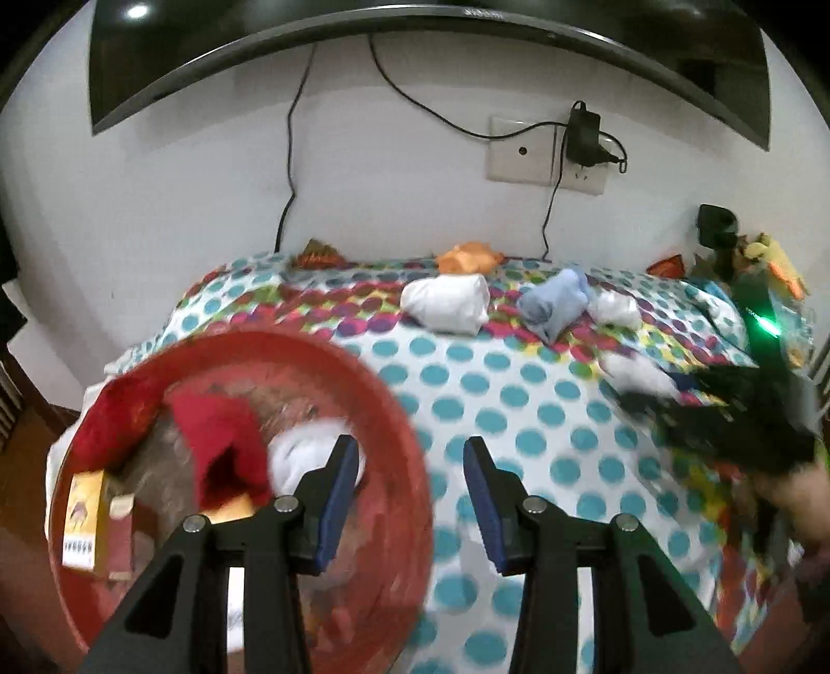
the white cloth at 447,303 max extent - 8.4 cm
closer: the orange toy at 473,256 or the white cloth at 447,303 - the white cloth
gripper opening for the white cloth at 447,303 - 5.3 cm
